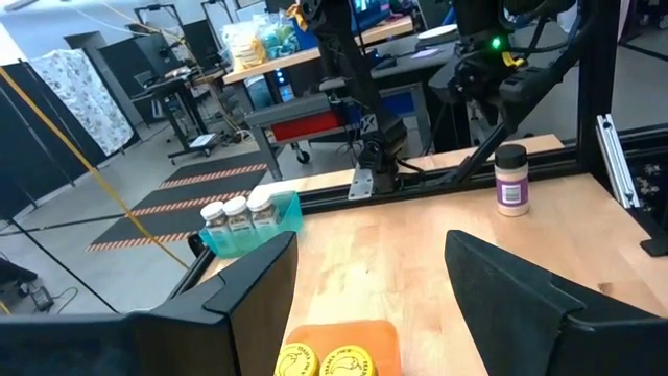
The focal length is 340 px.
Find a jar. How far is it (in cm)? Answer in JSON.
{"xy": [511, 166], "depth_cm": 51.3}
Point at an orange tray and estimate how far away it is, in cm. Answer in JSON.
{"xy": [372, 334], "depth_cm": 37.1}
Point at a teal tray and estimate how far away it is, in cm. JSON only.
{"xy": [231, 245], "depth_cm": 66.5}
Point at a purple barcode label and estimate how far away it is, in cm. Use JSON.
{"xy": [511, 189], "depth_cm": 52.9}
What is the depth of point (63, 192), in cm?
464.4
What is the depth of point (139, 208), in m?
3.350
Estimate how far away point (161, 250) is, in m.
2.556
